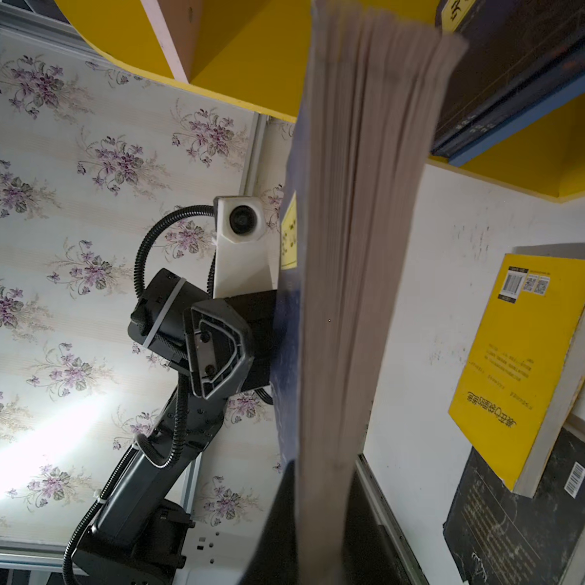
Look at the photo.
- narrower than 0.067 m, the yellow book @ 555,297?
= no
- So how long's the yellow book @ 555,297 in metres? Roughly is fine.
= 0.21
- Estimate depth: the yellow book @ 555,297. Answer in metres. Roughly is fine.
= 0.32
